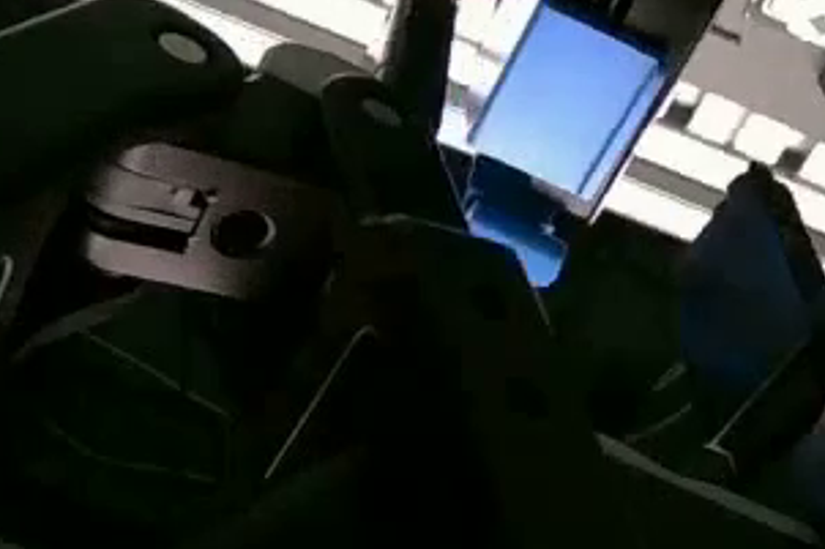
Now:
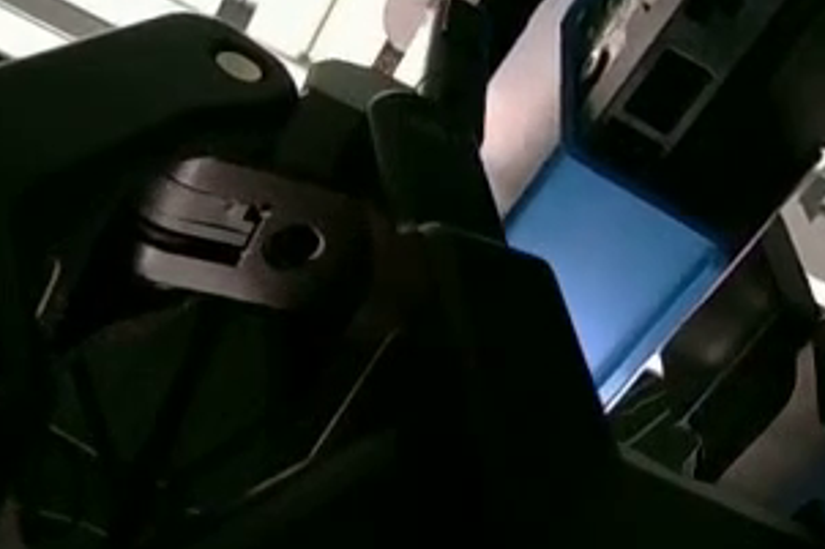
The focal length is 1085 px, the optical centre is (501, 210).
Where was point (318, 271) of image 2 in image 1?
moved
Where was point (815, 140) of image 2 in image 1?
out of view
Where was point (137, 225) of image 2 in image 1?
moved
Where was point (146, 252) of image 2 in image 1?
moved
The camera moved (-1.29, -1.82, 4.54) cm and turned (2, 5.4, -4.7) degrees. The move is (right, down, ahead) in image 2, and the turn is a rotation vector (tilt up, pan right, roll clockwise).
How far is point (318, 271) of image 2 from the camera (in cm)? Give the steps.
Match in image 1: it moved, so can't triangulate
Depth by eye ≈ 10.9 cm
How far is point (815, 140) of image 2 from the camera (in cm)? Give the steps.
Match in image 1: out of view, so can't triangulate
Depth by eye ≈ 11.0 cm
